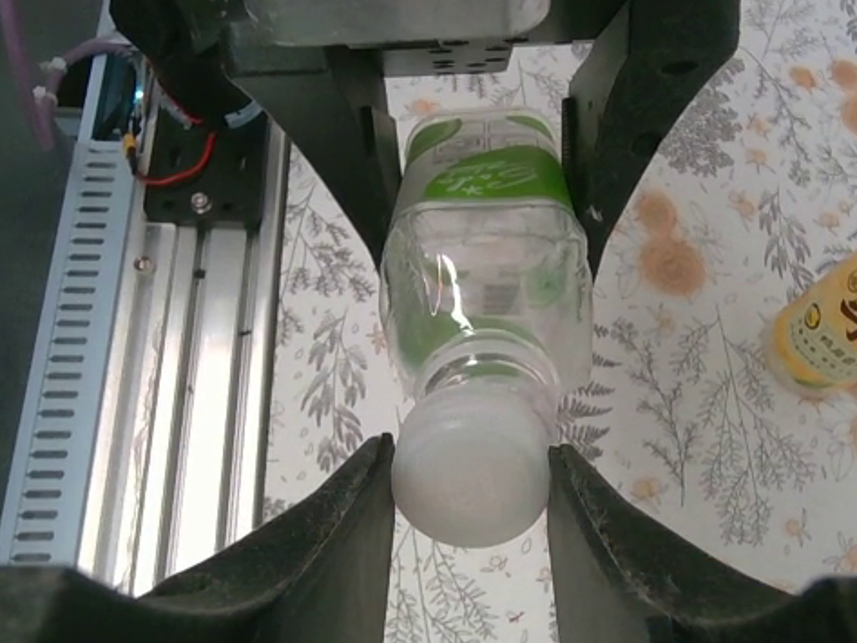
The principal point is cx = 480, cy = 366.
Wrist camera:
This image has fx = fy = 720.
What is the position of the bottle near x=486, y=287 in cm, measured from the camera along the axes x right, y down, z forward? (0.2, -1.9, 17.1)
